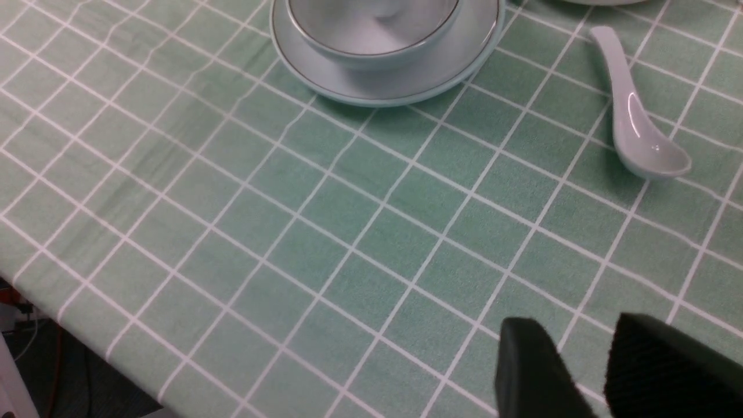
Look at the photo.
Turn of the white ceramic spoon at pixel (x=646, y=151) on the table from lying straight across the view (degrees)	78
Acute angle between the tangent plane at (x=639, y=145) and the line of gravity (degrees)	87
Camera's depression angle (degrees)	66
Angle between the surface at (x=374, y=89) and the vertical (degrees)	85
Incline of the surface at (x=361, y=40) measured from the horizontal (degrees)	15
